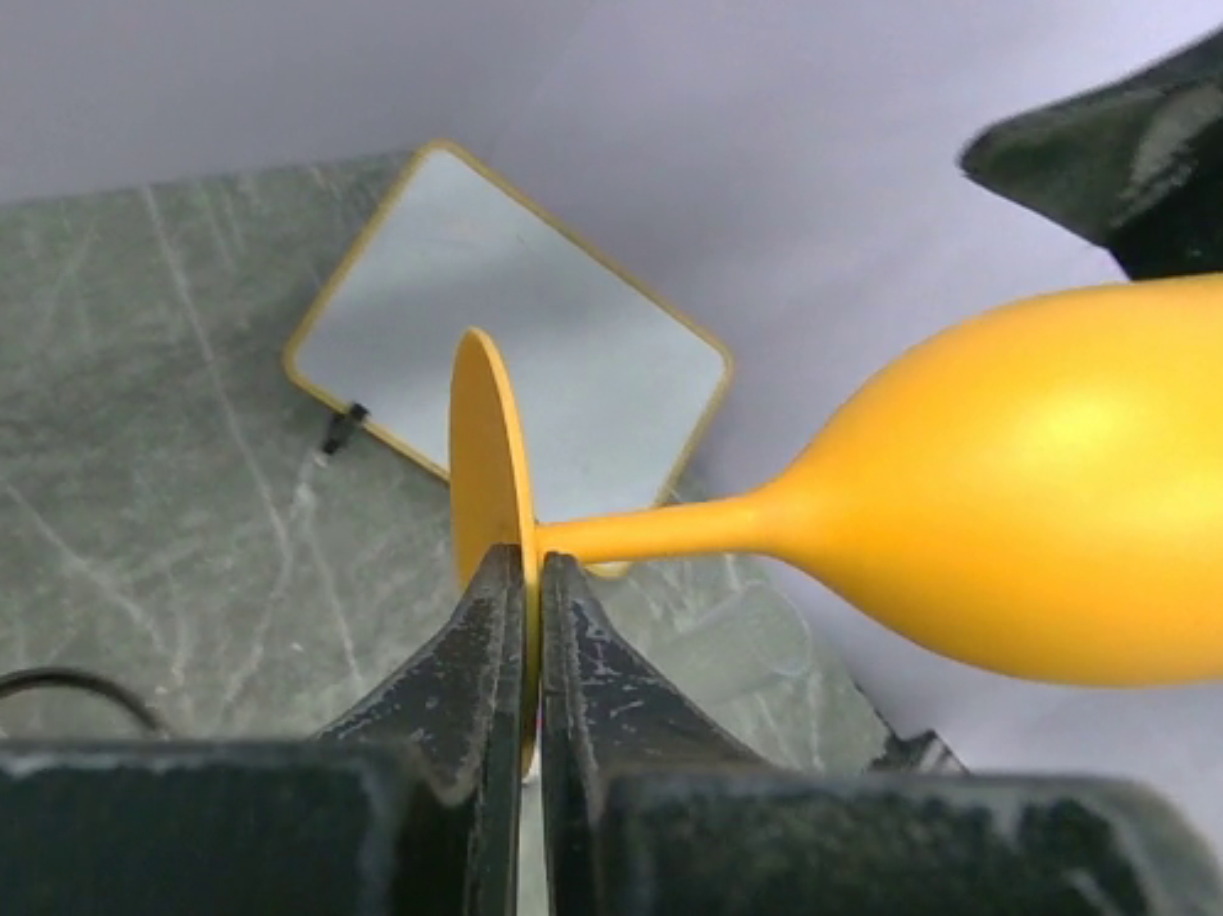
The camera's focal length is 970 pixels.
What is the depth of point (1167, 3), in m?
0.612
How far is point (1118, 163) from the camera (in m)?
0.258
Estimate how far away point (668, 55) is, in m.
0.835
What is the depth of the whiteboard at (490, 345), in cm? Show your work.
Actual size ≈ 29.9 cm
Endpoints: (351, 247), (675, 476)
Apparent size = √((675 - 351)² + (476 - 247)²) = 397 px
Depth = focal length · actual size / apparent size = 970 · 29.9 / 397 = 73.1 cm
